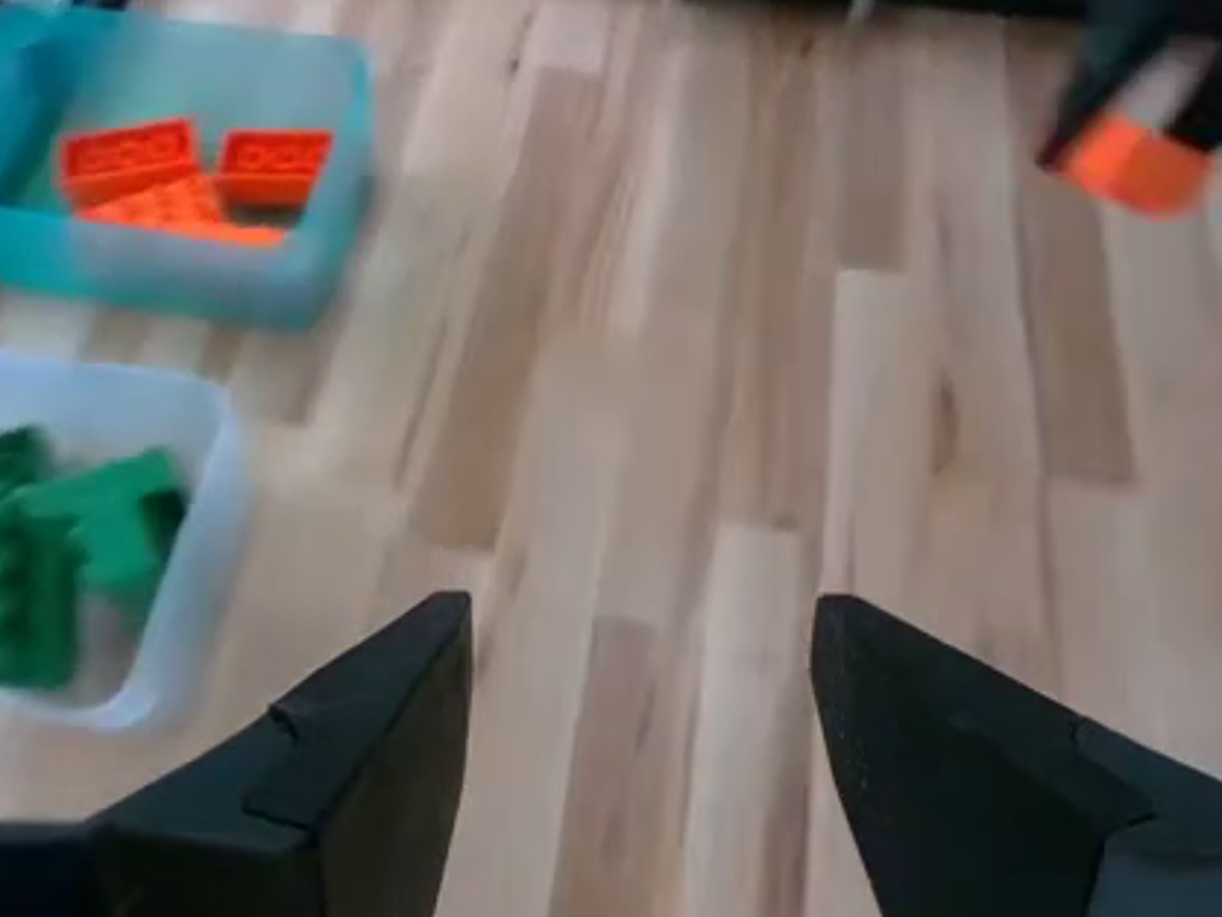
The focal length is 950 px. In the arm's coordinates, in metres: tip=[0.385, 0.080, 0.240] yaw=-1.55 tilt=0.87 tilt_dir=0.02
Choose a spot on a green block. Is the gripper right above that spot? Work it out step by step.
Green block: at (1, 464)
Going straight down, the gripper lands at: (608, 895)
Gap right in the picture ≈ -0.239 m
Gap up in the picture ≈ 0.154 m
Picture right, in the arm's axes = (cos(yaw), sin(yaw)) = (cos(-1.55), sin(-1.55)) = (0.021, -1.000)
Picture up, in the arm's axes = (-sin(yaw), cos(yaw)) = (1.000, 0.021)
Move = gap right × picture right + gap up × picture up = -0.239 × (0.021, -1.000) + 0.154 × (1.000, 0.021) = (0.149, 0.242) m
Goal = tip + move = (0.385, 0.080) + (0.149, 0.242) = (0.534, 0.322) m
Distance to move = √(0.149² + 0.242²) = 0.284 m
Lined up (within 0.02 m)? 0.284 ≥ 0.02, so no
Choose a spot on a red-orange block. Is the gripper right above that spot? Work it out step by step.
Red-orange block: at (268, 159)
Going straight down, the gripper lands at: (608, 895)
Gap right in the picture ≈ -0.158 m
Gap up in the picture ≈ 0.320 m
Picture right, in the arm's axes = (cos(yaw), sin(yaw)) = (cos(-1.55), sin(-1.55)) = (0.021, -1.000)
Picture up, in the arm's axes = (-sin(yaw), cos(yaw)) = (1.000, 0.021)
Move = gap right × picture right + gap up × picture up = -0.158 × (0.021, -1.000) + 0.320 × (1.000, 0.021) = (0.317, 0.165) m
Goal = tip + move = (0.385, 0.080) + (0.317, 0.165) = (0.702, 0.245) m
Distance to move = √(0.317² + 0.165²) = 0.357 m
Lined up (within 0.02 m)? 0.357 ≥ 0.02, so no
